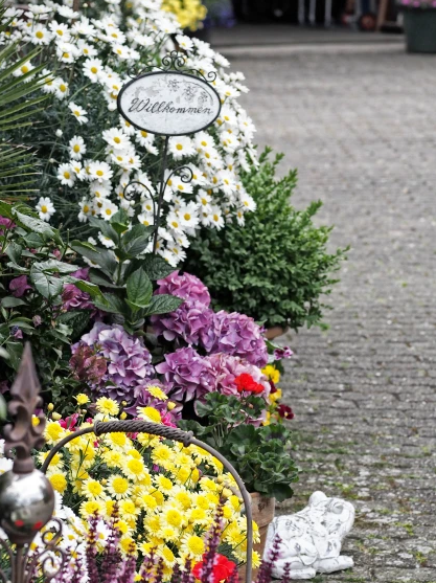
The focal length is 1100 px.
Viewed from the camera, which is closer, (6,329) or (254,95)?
(6,329)

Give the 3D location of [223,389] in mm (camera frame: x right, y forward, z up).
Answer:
(17, 3557, -320)

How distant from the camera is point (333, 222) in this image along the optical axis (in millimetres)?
7920

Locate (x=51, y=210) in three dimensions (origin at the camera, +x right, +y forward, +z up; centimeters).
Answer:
(-58, 383, 28)

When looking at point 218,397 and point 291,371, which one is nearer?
point 218,397

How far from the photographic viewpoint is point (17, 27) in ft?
14.7

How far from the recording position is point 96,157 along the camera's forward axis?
4023 mm

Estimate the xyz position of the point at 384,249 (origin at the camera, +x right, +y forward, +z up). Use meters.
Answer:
(1.12, 7.39, 0.28)

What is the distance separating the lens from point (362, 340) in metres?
5.75

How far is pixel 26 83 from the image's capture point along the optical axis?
12.2 ft

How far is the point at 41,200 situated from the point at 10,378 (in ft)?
2.52

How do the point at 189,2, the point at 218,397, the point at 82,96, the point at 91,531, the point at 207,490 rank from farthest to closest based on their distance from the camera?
the point at 189,2, the point at 82,96, the point at 218,397, the point at 207,490, the point at 91,531

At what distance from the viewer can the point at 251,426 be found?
3.26 m

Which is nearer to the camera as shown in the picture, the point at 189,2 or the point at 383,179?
the point at 383,179

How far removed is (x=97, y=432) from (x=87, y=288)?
94cm

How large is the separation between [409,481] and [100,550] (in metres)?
1.87

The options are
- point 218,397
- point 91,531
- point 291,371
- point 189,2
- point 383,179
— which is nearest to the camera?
point 91,531

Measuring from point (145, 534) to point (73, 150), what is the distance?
66.3 inches

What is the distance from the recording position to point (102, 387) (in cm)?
347

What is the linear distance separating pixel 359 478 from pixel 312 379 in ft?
3.61

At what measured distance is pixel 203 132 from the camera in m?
4.26

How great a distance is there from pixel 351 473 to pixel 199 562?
1699mm

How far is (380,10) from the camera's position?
19.8 metres
